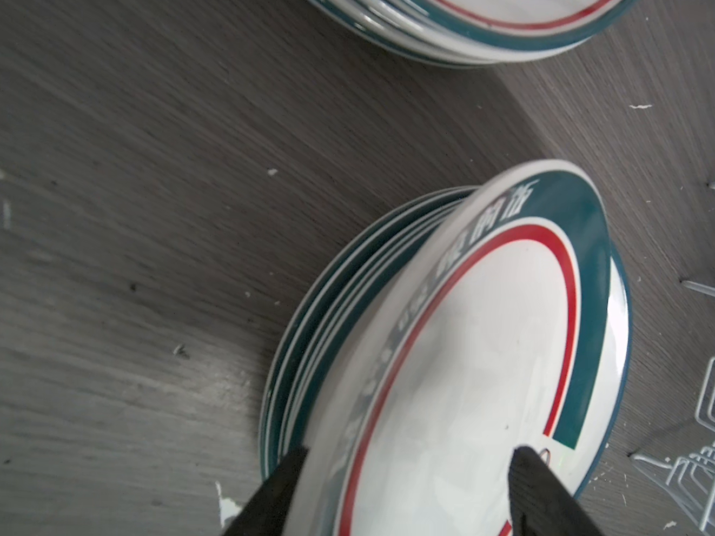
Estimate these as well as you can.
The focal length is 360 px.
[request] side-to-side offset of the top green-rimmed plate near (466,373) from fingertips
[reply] right by 2.4 centimeters
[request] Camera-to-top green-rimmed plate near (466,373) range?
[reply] 14.3 centimeters
